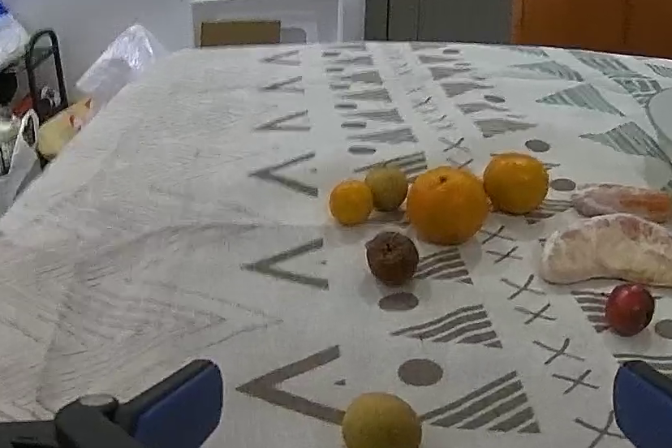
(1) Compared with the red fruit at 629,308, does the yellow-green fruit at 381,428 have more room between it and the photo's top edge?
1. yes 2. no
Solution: 1
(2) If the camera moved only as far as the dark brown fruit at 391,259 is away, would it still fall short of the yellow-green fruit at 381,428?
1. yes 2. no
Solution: 2
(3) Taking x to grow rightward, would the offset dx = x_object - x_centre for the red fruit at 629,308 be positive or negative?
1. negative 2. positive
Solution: 2
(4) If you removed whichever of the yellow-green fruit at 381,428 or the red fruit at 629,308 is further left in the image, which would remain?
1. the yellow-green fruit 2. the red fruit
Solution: 2
